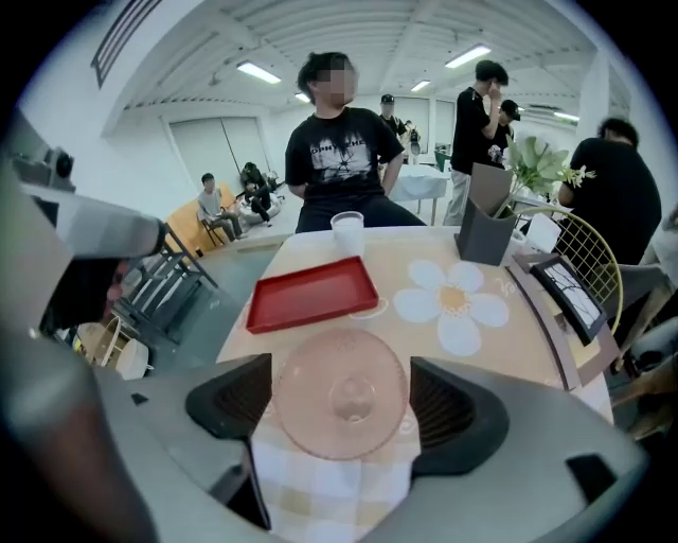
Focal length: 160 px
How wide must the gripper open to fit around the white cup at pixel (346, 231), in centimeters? 4.9
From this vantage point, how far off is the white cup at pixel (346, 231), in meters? 0.253
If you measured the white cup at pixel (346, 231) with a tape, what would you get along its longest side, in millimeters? 80
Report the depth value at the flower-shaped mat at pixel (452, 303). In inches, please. 7.9
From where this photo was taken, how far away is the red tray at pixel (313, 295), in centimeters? 25.1
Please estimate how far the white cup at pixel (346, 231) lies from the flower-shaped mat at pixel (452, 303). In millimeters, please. 195
